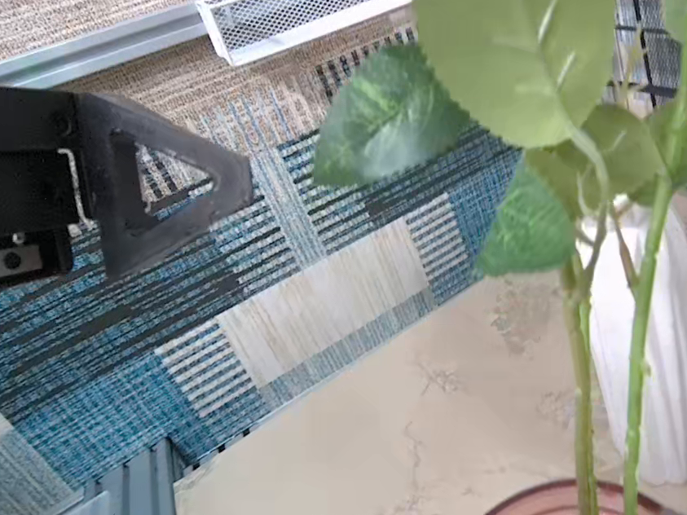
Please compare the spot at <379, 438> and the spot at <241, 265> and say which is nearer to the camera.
the spot at <379, 438>
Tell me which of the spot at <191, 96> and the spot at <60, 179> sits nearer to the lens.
the spot at <60, 179>
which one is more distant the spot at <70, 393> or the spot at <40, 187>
the spot at <70, 393>
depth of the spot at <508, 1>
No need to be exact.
around 108 millimeters
